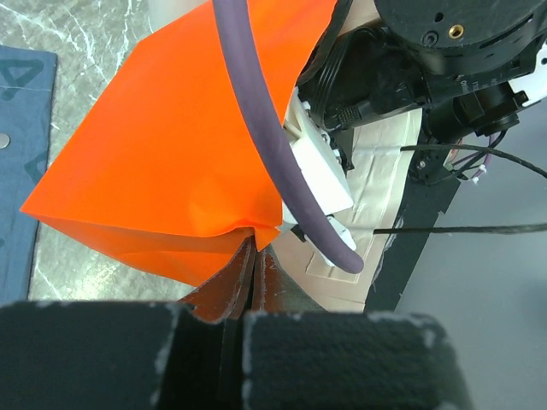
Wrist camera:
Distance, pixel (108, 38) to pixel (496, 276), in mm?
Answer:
approximately 636 mm
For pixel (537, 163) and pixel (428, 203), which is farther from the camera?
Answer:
pixel (537, 163)
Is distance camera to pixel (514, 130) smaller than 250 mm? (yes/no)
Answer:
no
